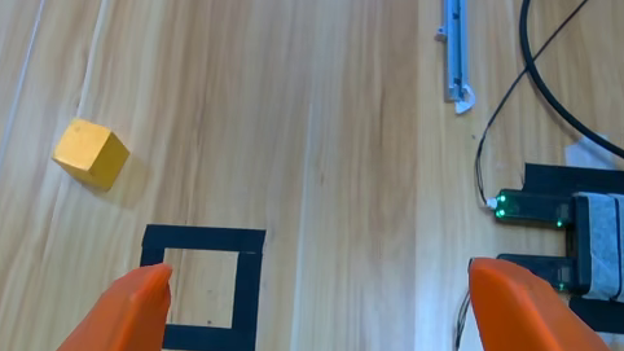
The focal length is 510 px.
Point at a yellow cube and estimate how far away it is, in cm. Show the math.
Pixel: (91, 152)
Opposite edges: (77, 179), (105, 127)
Size in pixels = sqrt((105 - 77)^2 + (179 - 127)^2) = 59 px
Actual size: about 5.0 cm
Depth = focal length * actual size / size in pixels = 510 * 5.0 / 59 = 43.2 cm
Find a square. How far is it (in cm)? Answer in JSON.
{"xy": [234, 339], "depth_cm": 39.3}
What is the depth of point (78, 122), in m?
0.42
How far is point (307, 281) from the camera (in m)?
0.40
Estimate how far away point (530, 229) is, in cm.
38.8
